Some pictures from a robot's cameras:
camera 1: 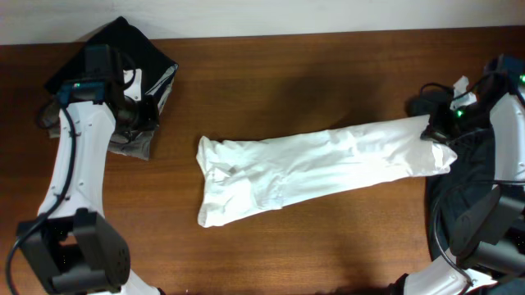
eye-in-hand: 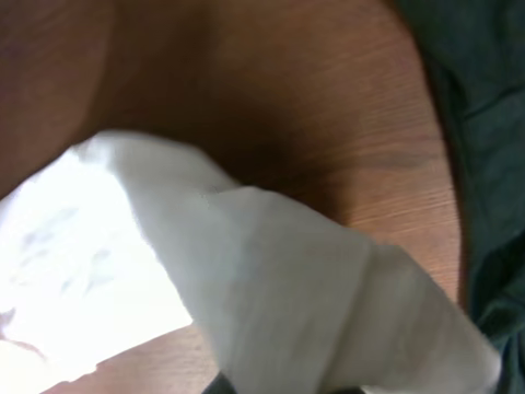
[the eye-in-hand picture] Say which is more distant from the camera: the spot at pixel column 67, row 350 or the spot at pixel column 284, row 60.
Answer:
The spot at pixel column 67, row 350 is further away.
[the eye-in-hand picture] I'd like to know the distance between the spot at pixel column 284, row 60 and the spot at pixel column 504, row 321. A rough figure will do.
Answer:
I'd say 214 mm.
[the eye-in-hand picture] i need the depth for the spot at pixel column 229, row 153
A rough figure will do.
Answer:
I'd estimate 256 mm.
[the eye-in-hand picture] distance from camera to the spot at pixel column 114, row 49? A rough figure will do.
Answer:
Estimated at 263 mm.
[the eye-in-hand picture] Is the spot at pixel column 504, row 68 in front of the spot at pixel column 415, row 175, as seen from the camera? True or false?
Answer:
True.
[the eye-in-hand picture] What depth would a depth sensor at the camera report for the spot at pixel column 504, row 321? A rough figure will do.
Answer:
Around 211 mm.
